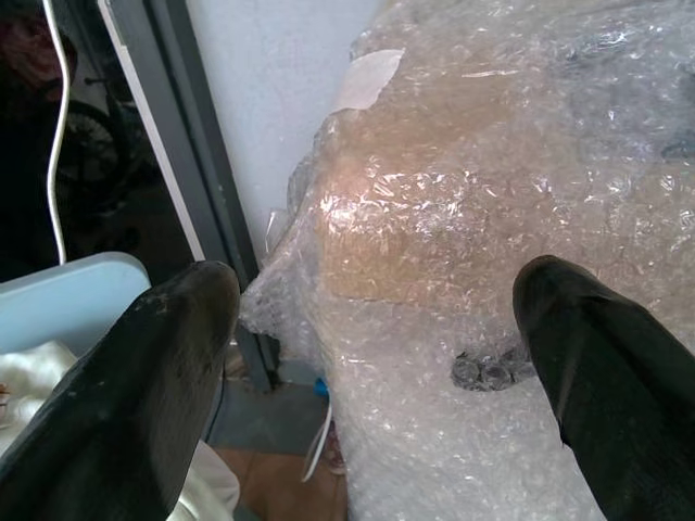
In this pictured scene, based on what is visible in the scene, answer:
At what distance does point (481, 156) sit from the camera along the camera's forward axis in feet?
0.469

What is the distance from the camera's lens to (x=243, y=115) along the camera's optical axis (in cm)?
73.2

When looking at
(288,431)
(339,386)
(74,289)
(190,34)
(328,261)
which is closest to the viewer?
(328,261)

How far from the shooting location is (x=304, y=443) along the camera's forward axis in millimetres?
930

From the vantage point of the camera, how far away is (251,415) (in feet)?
3.219

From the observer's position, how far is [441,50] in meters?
0.170

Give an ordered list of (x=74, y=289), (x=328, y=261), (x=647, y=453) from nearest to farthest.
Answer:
1. (x=647, y=453)
2. (x=328, y=261)
3. (x=74, y=289)

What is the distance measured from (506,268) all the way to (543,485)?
4.48 inches

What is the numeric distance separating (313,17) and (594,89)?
0.572 m

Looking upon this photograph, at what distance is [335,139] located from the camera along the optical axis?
0.556 ft

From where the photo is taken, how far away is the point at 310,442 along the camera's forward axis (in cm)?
93.0

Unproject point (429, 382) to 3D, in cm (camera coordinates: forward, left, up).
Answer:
(18.9, -3.3, -5.3)

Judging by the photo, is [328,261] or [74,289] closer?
[328,261]

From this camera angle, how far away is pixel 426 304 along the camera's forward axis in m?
0.167

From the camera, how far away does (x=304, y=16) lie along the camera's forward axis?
61.9cm

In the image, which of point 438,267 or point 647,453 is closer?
point 647,453

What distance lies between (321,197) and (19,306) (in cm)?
41.7

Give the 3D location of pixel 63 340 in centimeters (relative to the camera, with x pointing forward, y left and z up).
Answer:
(44.6, 29.4, -8.4)

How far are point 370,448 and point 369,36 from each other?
0.672 ft

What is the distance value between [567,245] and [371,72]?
0.102 meters

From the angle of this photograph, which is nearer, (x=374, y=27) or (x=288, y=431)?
(x=374, y=27)

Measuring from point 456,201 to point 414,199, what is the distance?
0.014 meters

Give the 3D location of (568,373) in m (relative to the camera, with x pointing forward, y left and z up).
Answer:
(0.079, -0.039, -0.021)
